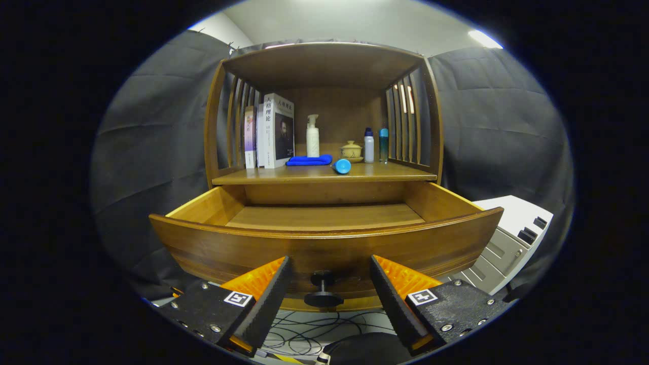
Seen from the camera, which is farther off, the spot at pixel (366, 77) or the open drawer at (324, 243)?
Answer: The spot at pixel (366, 77) is further away.
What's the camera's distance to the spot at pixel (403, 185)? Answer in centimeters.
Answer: Maybe 47.0 centimeters.
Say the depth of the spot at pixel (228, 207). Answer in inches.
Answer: It's roughly 14.6 inches from the lens.
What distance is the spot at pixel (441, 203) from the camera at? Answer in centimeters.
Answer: Its depth is about 28.9 centimeters.
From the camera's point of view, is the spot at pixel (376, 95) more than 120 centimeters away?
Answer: No
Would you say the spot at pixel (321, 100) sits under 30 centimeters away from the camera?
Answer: No
